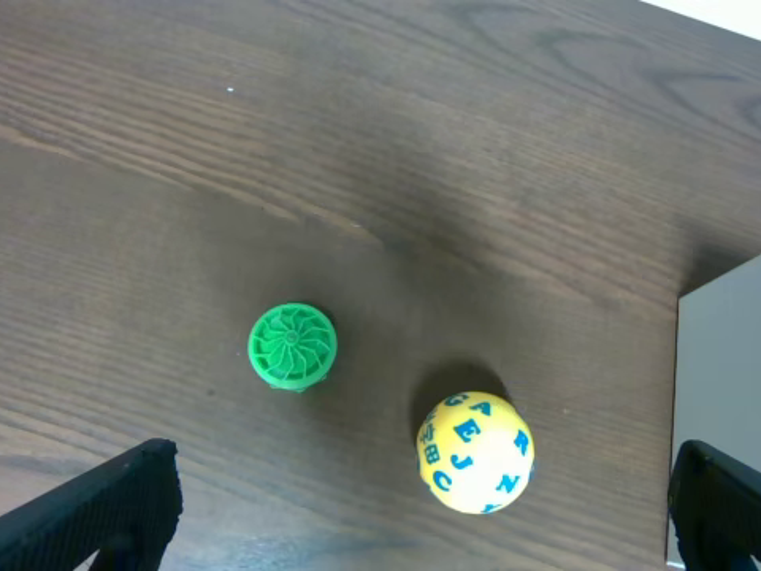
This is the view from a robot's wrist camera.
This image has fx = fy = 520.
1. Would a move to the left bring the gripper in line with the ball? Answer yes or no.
No.
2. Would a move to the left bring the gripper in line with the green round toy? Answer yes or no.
Yes.
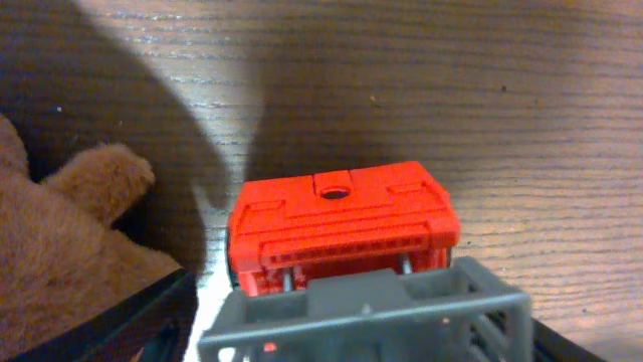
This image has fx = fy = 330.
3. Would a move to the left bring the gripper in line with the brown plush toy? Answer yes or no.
Yes.
